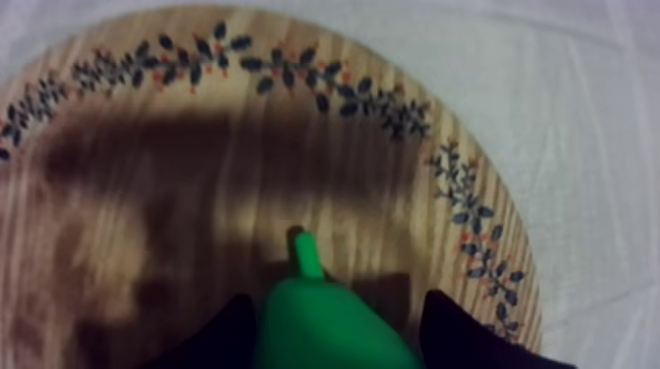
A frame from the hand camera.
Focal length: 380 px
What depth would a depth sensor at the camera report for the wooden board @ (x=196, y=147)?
154 mm
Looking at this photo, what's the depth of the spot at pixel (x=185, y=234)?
152 mm
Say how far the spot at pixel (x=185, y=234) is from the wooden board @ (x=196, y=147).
37 mm
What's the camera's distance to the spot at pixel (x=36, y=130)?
139 mm
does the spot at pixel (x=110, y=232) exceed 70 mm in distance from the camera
yes
